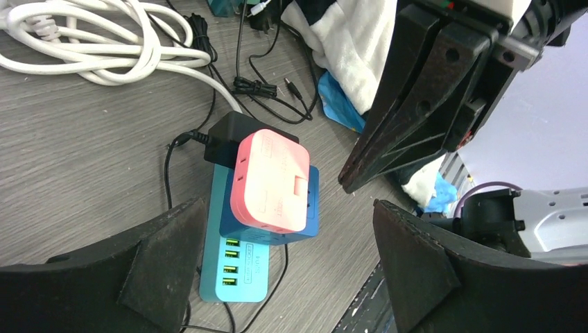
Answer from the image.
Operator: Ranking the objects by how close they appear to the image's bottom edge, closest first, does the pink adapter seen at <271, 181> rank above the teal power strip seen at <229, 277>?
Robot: no
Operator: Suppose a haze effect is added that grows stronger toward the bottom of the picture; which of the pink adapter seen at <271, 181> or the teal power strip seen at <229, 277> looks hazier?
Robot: the teal power strip
